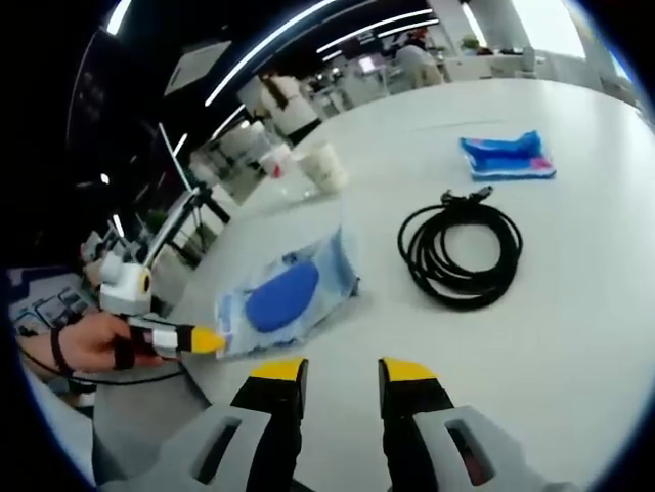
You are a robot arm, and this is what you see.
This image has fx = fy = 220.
Find the depth of the surface at (279, 280). Report lengths in centimetres. No need to be exact. Spell it out.
twenty-six centimetres
Find the depth of the surface at (321, 201). Report lengths in centimetres. No need to be exact. Spell it out.
thirty-six centimetres
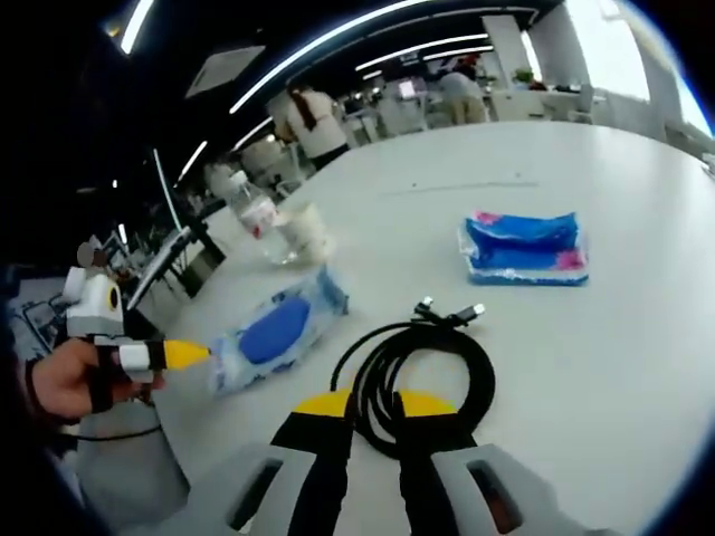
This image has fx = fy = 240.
Find the depth of the surface at (482, 265). Report lengths in centimetres. No need to be exact. Spell it out.
twenty-one centimetres
Find the depth of the surface at (564, 280). Report lengths in centimetres. No need to be exact. Spell it out.
sixteen centimetres
